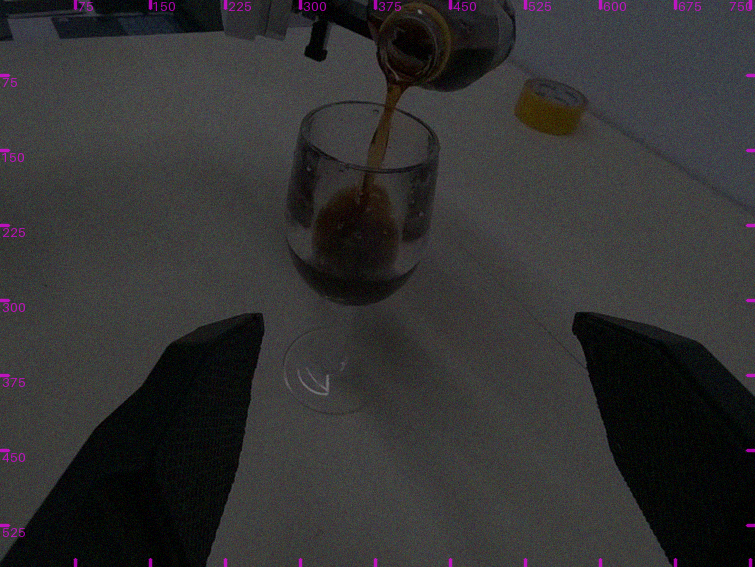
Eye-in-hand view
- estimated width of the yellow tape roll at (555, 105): 9 cm
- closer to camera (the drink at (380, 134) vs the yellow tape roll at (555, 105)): the drink
